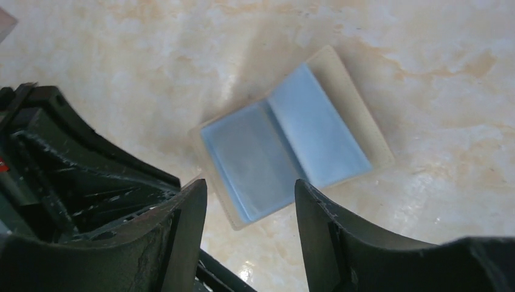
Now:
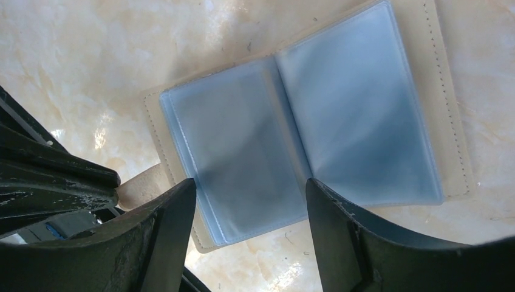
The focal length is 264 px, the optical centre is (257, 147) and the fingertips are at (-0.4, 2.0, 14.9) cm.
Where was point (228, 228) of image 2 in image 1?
[251, 210]
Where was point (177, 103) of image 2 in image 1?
[211, 133]
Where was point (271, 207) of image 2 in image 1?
[276, 190]
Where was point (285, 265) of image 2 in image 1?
[294, 241]
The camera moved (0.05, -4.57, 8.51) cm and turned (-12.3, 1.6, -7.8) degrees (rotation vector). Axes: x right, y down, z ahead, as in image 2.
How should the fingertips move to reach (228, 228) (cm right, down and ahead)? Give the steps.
In image 1: (251, 210)
Lens distortion: small
With the camera's turn undone = (251, 210) rotated by (12.3, -1.6, 7.8) degrees = (239, 151)
Shift in y = 151 - 228 = -77 px
Pixels from centre = 151 - 147 = 4 px
Depth = (focal length * move down - pixels from centre * move ahead) / shift = (264 * (-4.57) - 4 * 8.51) / (-77) = (-1206.48 - 34.04) / (-77) = -1240.52 / (-77) = 16.1 cm
Right of the camera = (x - centre x) * depth / focal length = (228 - 257) * 16.1 / 264 = -1.8 cm
Down from the camera = (y - centre y) * depth / focal length = (228 - 147) * 16.1 / 264 = 4.9 cm
From the fingertips = (right, down, depth) - fingertips = (-1.8, 4.9, 16.1) - (-0.4, 2.0, 14.9) = (-1.4, 2.9, 1.2) cm
Between the fingers? no
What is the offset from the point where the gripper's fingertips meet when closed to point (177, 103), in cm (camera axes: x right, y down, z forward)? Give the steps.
In image 1: (211, 133)
Lens distortion: small
With the camera's turn undone = (211, 133) rotated by (12.3, -1.6, 7.8) degrees = (208, 68)
Shift in y = 68 - 103 = -35 px
Pixels from centre = 68 - 147 = -79 px
Depth = (focal length * move down - pixels from centre * move ahead) / shift = (264 * (-4.57) - (-79) * 8.51) / (-35) = (-1206.48 - (-672.29)) / (-35) = -534.19 / (-35) = 15.3 cm
Right of the camera = (x - centre x) * depth / focal length = (177 - 257) * 15.3 / 264 = -4.6 cm
Down from the camera = (y - centre y) * depth / focal length = (103 - 147) * 15.3 / 264 = -2.6 cm
From the fingertips = (right, down, depth) - fingertips = (-4.6, -2.6, 15.3) - (-0.4, 2.0, 14.9) = (-4.2, -4.6, 0.4) cm
Between the fingers? no
